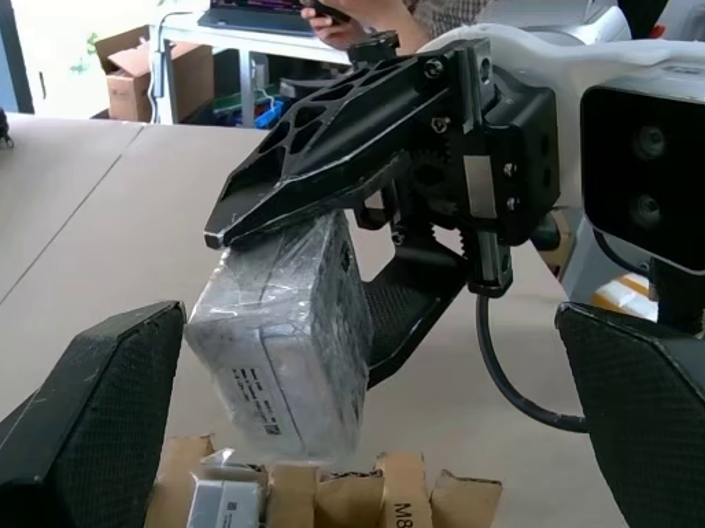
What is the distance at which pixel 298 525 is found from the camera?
187mm

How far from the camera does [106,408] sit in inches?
2.54

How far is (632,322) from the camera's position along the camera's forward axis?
0.281ft

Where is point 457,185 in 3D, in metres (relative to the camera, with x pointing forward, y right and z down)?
(0.151, 0.029, -0.021)

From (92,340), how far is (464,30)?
0.407ft

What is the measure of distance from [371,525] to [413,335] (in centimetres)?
9.1

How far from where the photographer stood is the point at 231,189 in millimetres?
109

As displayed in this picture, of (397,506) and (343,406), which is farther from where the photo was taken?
(397,506)

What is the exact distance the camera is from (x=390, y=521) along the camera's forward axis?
0.190 m

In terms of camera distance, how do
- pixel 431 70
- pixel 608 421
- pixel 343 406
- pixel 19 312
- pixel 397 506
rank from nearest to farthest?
pixel 608 421 → pixel 343 406 → pixel 431 70 → pixel 397 506 → pixel 19 312

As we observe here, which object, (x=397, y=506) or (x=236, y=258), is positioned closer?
(x=236, y=258)

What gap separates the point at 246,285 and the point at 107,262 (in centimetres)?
31.7

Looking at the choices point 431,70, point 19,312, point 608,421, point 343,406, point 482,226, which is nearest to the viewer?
point 608,421

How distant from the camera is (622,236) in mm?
142

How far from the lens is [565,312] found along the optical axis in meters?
0.107

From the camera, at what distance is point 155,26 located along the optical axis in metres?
1.343

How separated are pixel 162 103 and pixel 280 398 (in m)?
1.513

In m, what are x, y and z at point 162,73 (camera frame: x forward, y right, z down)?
(1.417, -0.503, -0.504)

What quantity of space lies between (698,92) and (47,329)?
329mm

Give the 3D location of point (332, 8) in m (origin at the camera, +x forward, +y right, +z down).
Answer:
(0.955, -0.036, -0.444)

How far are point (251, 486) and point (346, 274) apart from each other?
4.16 inches

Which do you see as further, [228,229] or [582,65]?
[582,65]

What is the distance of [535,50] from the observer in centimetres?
14.7
